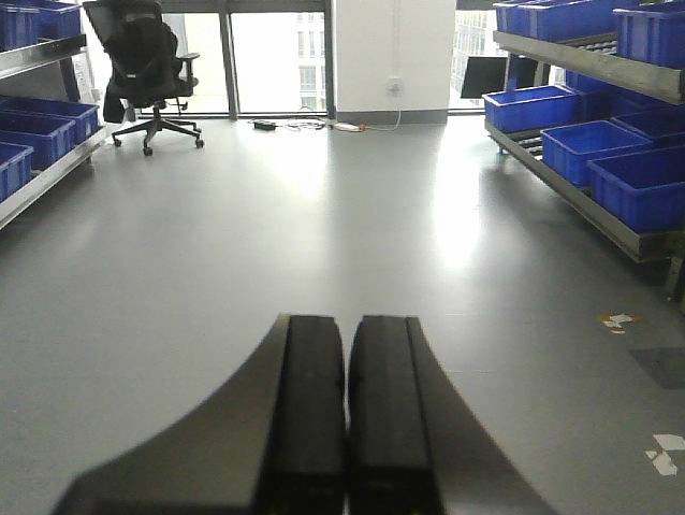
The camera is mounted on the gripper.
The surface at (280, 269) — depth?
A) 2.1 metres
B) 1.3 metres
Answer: A) 2.1 metres
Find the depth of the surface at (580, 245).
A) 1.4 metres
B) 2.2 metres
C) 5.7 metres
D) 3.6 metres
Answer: B) 2.2 metres
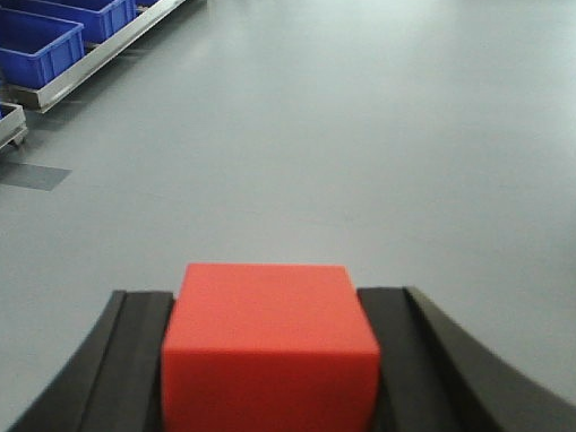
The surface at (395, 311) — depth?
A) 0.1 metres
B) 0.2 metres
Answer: A) 0.1 metres
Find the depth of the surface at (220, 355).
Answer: 0.1 metres
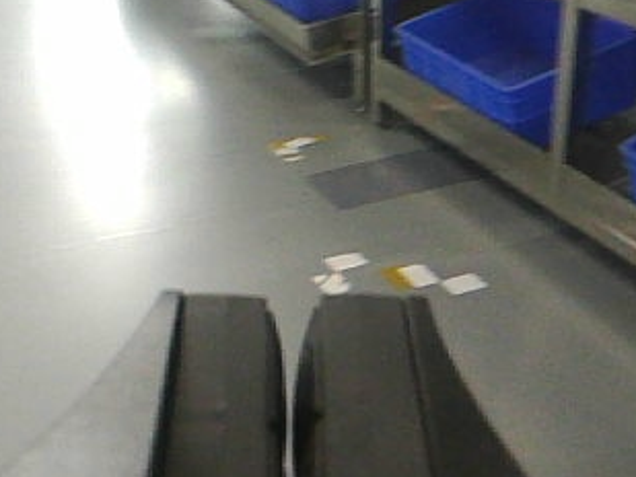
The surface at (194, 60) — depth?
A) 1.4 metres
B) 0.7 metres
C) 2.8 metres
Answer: C) 2.8 metres
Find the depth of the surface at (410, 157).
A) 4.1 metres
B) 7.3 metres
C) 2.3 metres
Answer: C) 2.3 metres
